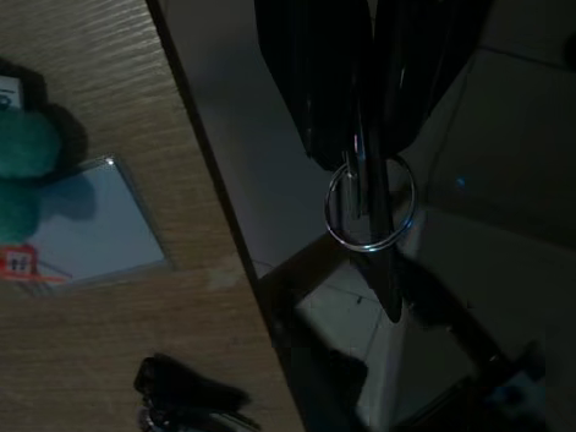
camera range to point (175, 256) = 239 millimetres
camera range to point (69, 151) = 224 millimetres
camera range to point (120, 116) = 209 millimetres
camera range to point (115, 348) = 283 millimetres
